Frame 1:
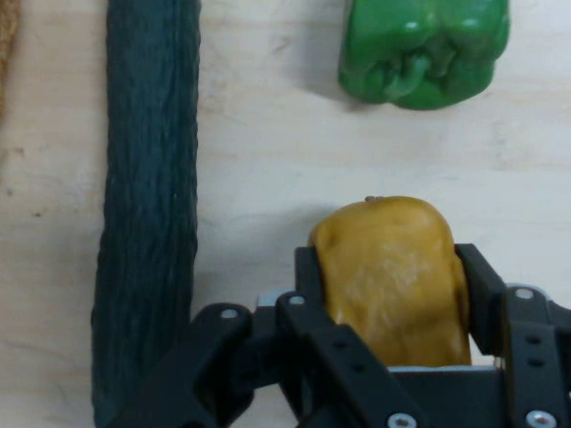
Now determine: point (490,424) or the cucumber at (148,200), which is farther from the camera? The cucumber at (148,200) is farther.
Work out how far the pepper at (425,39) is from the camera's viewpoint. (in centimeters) Looks like 21.5 centimetres.
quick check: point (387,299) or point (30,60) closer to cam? Point (387,299) is nearer the lens.
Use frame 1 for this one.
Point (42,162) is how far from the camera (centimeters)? Roughly 25.5 centimetres.
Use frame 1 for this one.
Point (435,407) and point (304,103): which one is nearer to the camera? Looks like point (435,407).
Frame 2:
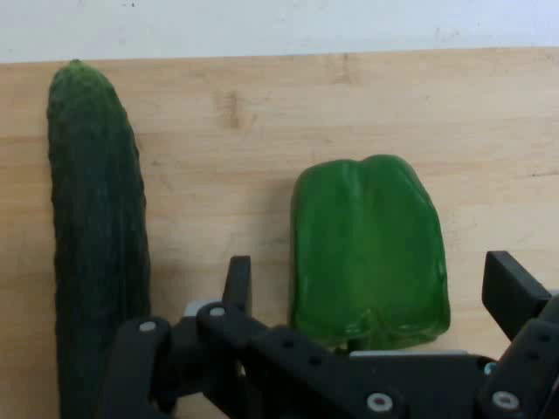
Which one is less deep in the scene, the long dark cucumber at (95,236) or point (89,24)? It looks like the long dark cucumber at (95,236) is nearer.
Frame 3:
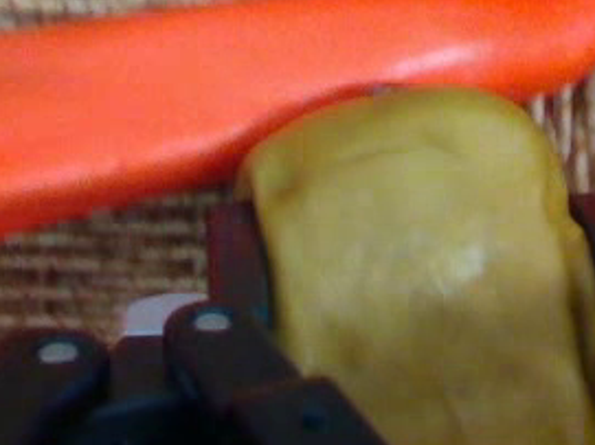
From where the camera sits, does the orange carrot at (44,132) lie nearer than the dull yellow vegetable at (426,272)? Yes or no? No.
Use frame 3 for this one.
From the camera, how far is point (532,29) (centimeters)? Roughly 21.7 centimetres from the viewpoint.
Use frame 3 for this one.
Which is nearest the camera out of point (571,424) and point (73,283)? point (571,424)
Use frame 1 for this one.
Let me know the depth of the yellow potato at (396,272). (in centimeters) I'd say 16.8 centimetres.
